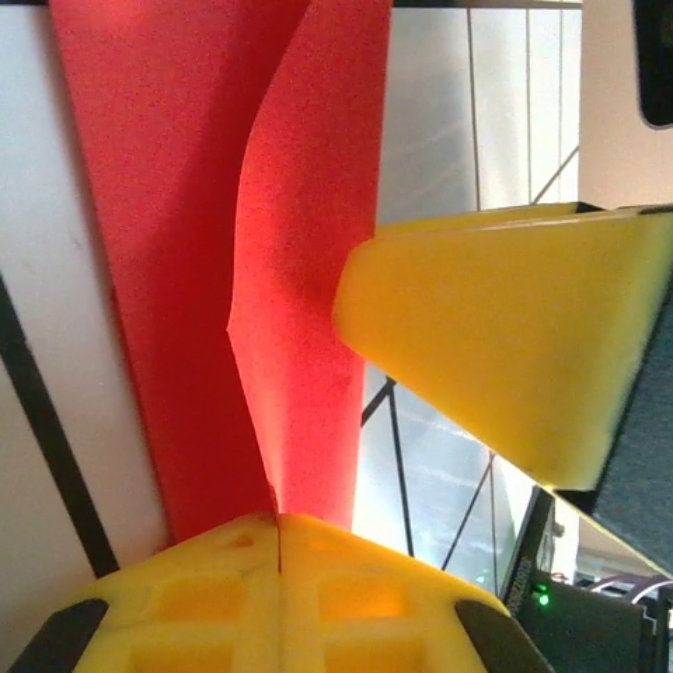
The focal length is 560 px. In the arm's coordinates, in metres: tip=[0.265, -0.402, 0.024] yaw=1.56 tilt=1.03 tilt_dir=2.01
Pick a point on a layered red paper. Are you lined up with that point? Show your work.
Layered red paper: pixel (229, 115)
Where the gripper would land if lowered straight down: (212, 523)
Error right in the picture ~ -0.002 m
Error up in the picture ~ 0.071 m
Picture right, in the arm's axes = (cos(yaw), sin(yaw)) = (cos(1.56), sin(1.56)) = (0.011, 1.000)
Picture up, in the arm's axes = (-sin(yaw), cos(yaw)) = (-1.000, 0.011)
Move = error right * picture right + error up * picture up = -0.002 * (0.011, 1.000) + 0.071 * (-1.000, 0.011) = (-0.071, -0.001) m
Target = tip + move = (0.265, -0.402) + (-0.071, -0.001) = (0.194, -0.403) m
Length of the move = sqrt((-0.071)**2 + (-0.001)**2) = 0.071 m
Lined up (within 0.02 m)? 0.071 >= 0.02, so no
